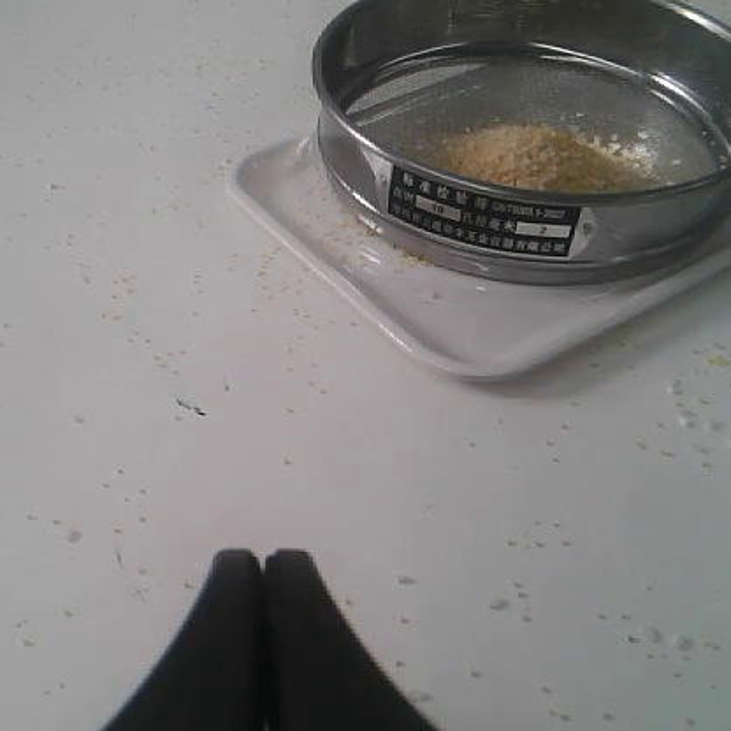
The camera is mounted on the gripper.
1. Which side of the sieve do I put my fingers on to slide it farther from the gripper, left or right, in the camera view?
left
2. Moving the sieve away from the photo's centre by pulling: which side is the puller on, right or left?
right
